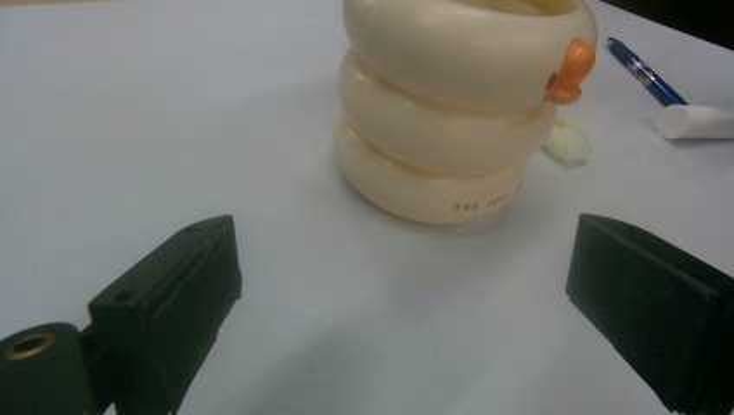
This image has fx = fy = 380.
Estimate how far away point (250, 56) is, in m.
0.281
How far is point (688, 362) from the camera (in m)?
0.063
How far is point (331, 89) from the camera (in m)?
0.266
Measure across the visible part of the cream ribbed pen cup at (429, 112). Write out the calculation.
Actual size: about 8.9 cm
Opposite edges: (343, 112), (554, 112)
Size in pixels = 554 - 343 = 211 px
